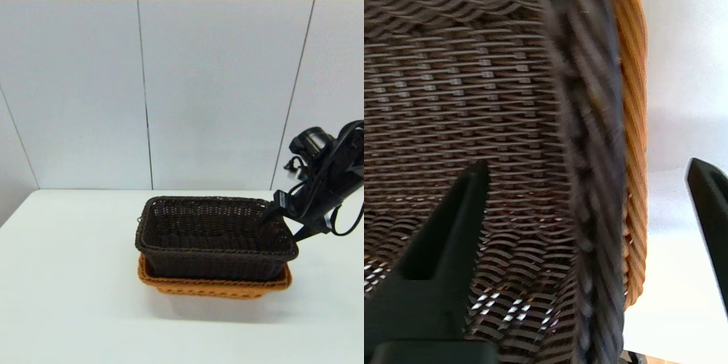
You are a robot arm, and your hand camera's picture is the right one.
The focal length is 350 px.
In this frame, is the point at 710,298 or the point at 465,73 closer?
the point at 465,73

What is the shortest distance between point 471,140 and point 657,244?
0.590 feet

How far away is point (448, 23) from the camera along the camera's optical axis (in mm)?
227

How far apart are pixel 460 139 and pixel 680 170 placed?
0.168 metres

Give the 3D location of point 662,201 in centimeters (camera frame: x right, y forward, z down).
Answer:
(9.5, 28.1, 1.6)

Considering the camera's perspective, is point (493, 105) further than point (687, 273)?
No

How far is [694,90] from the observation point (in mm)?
236

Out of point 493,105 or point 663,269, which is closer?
point 493,105

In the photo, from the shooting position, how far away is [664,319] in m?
0.336

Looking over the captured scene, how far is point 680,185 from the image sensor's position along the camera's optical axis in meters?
0.269

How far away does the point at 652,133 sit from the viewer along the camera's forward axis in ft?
0.856

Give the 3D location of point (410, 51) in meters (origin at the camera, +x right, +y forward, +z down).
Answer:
(-0.094, 0.245, -0.091)

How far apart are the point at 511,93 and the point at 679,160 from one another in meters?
0.135

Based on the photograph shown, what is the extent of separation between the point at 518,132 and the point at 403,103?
0.302 ft

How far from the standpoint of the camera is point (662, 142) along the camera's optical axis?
10.26 inches

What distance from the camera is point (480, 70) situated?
236 mm

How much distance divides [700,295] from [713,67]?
0.199 metres

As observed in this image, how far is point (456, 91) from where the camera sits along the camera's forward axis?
247 millimetres

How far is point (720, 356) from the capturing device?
1.077 ft

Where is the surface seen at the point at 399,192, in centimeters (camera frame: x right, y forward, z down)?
(-12.1, 29.2, 0.8)

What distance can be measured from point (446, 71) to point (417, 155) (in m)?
0.071
